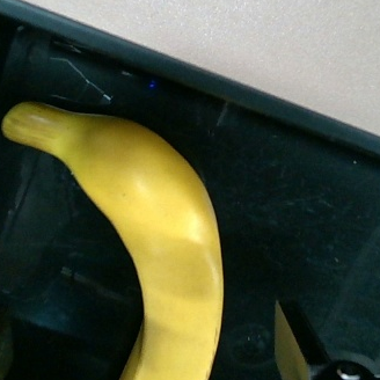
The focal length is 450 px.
The horizontal offset in the image from the tool tip to the banana at pixel (x=158, y=218) is 5mm right.
To line the gripper up with the banana at pixel (x=158, y=218) in its own frame, it must move 37mm up.
In camera coordinates, the banana at pixel (x=158, y=218) has a depth of 152mm.
